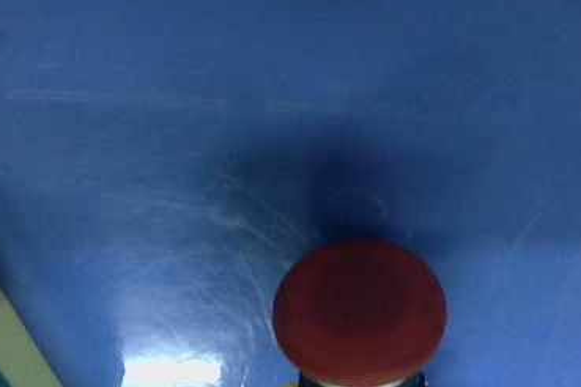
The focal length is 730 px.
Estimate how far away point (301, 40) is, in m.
0.148
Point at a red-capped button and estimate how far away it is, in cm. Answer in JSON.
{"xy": [361, 309], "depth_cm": 15.7}
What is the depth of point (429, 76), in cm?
15.2
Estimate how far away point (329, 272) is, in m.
0.164
